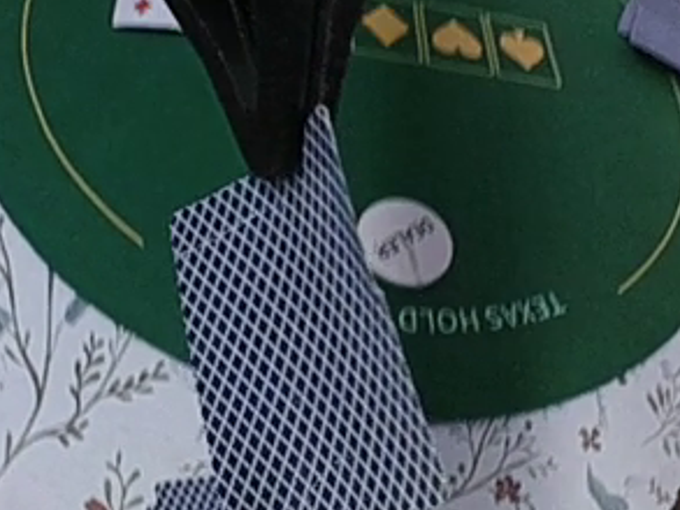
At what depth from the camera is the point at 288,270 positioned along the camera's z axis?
0.17 metres

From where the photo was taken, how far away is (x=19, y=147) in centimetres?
35.4

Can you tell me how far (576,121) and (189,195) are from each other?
234 millimetres

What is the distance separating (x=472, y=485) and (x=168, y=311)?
0.482 feet

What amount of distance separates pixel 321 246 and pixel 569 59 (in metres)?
0.37

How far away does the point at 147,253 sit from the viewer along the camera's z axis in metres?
0.34

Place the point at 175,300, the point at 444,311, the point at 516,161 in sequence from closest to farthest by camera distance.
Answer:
the point at 175,300 → the point at 444,311 → the point at 516,161

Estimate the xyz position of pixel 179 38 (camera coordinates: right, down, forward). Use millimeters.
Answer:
(-88, -117, 414)

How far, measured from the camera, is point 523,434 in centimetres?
34.0

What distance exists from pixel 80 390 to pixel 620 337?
0.25m

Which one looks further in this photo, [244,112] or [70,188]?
[70,188]

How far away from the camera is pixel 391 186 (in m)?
0.39

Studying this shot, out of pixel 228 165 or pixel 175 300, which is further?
pixel 228 165

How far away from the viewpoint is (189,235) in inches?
7.41

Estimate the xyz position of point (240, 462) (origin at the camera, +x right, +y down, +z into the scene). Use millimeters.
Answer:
(-21, 45, 165)

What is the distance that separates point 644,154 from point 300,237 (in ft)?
1.12

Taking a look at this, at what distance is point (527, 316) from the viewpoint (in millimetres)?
370

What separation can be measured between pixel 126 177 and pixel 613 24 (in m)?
0.35

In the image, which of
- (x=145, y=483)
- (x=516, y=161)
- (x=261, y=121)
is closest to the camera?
(x=261, y=121)

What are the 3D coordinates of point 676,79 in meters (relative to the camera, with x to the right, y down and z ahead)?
(0.232, -0.114, 0.501)

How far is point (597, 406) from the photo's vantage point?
0.35 meters

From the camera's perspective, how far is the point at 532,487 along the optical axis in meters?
0.33

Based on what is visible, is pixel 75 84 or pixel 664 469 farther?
pixel 75 84
